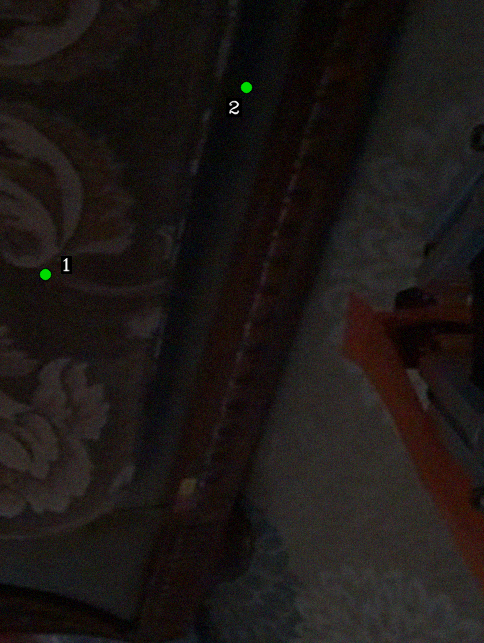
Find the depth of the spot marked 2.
about 60.9 centimeters

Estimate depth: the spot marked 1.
about 49.9 centimeters

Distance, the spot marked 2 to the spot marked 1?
about 27.6 centimeters

